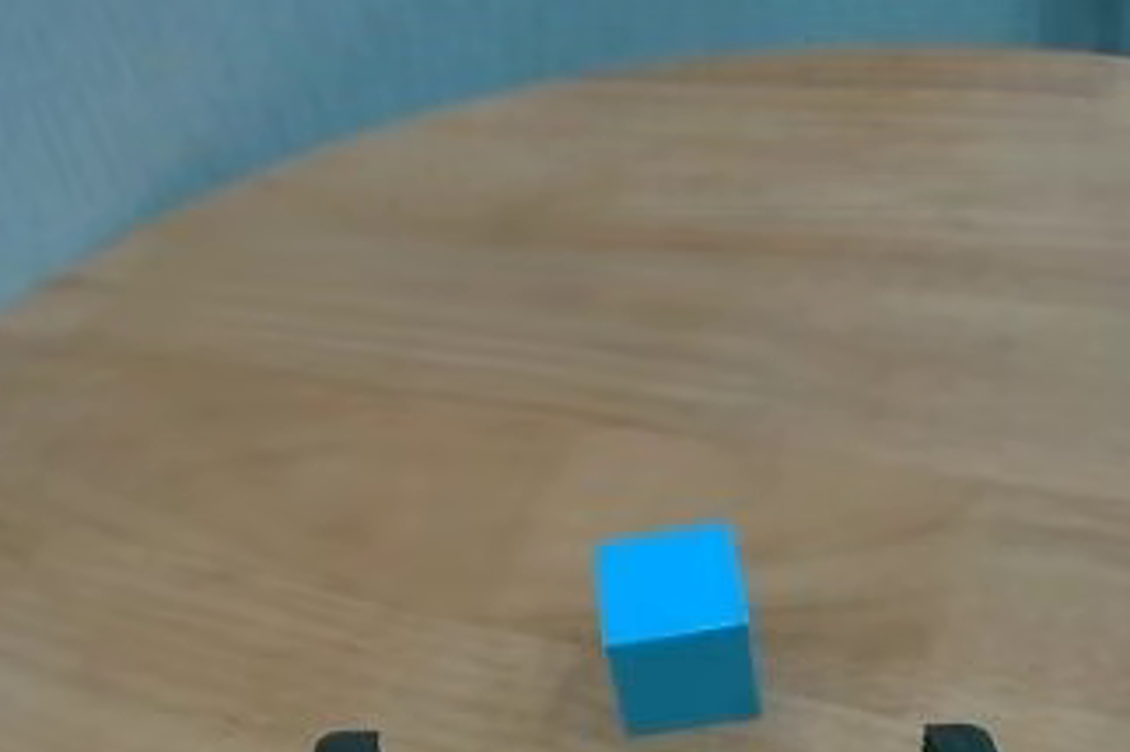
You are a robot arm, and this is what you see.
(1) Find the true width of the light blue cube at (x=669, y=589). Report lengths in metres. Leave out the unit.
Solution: 0.030
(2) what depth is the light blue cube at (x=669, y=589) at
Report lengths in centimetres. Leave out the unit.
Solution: 28.6
